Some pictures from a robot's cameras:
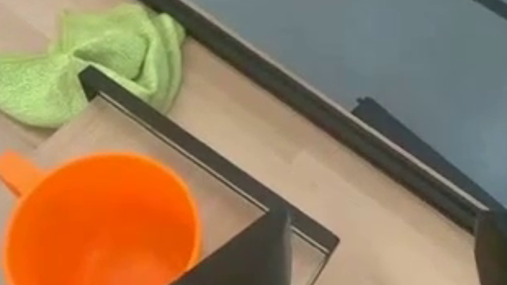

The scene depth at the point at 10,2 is 0.623m.
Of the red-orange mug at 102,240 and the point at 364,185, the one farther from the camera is the point at 364,185.
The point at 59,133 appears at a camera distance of 0.384m.
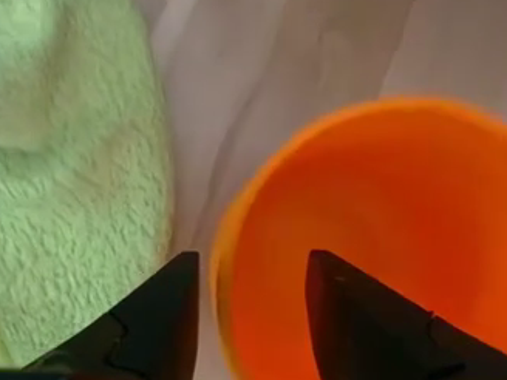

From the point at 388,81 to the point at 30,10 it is 0.138m.
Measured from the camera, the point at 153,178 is 0.173m away.
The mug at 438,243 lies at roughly 0.169m from the camera.
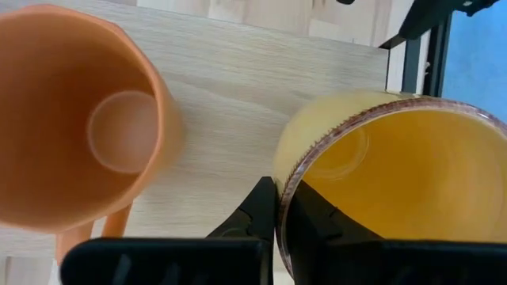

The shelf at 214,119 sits 0.206m from the camera.
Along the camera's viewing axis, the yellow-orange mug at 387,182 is 0.138m out.
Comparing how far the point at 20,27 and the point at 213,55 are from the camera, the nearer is the point at 20,27.
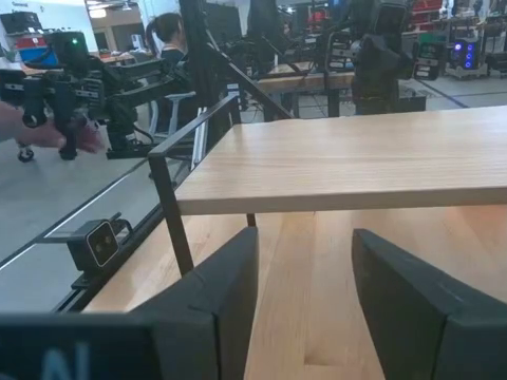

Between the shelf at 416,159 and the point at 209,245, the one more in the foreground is the shelf at 416,159.
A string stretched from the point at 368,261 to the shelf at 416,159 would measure 0.177m.
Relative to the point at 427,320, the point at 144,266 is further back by 0.361m.
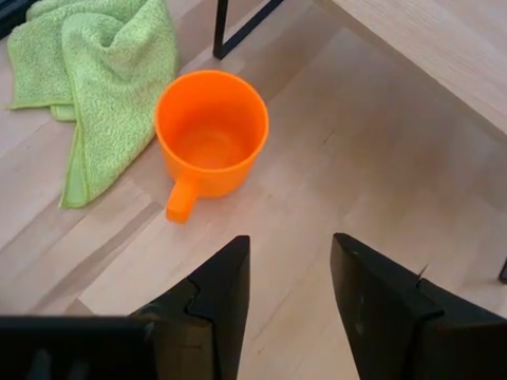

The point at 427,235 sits 0.365m from the camera.
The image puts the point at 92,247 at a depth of 0.303m.
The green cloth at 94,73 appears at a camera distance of 0.317m.
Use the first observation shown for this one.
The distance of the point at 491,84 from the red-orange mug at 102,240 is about 1.696m.
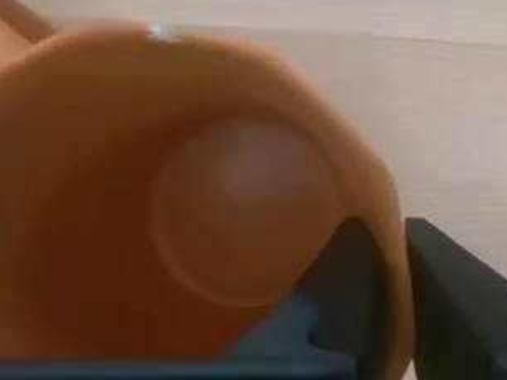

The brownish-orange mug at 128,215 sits 0.159m from the camera.
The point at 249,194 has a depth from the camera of 0.163m.
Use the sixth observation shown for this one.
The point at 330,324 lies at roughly 0.063m from the camera.
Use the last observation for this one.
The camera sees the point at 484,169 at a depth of 0.173m.
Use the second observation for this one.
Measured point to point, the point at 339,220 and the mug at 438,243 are 0.036m apart.
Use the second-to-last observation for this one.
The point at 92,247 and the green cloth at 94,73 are 0.161m apart.
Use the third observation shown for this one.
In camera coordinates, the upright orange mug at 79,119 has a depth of 0.182m.
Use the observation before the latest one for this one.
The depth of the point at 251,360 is 0.301m.
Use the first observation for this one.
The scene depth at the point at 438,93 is 1.709m.
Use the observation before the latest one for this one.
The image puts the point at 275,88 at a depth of 0.381m.
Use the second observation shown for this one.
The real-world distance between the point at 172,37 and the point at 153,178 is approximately 0.062m.
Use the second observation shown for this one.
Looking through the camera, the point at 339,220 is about 0.191m away.
